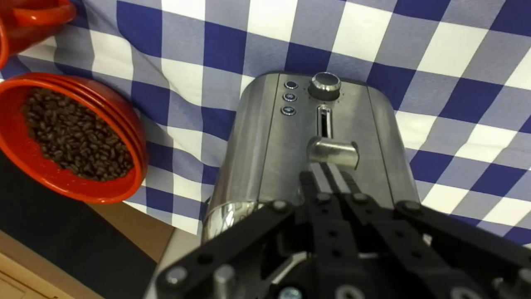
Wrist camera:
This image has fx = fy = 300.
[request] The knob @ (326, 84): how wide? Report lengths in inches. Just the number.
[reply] 1.0
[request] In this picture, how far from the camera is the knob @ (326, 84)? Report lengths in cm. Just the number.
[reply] 25.1
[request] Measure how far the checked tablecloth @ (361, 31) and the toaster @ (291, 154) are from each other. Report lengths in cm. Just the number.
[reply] 14.3
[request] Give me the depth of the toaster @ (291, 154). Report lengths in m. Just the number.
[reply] 0.209
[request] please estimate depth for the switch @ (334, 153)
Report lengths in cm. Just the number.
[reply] 17.9
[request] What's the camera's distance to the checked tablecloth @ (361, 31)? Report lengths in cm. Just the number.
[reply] 27.1
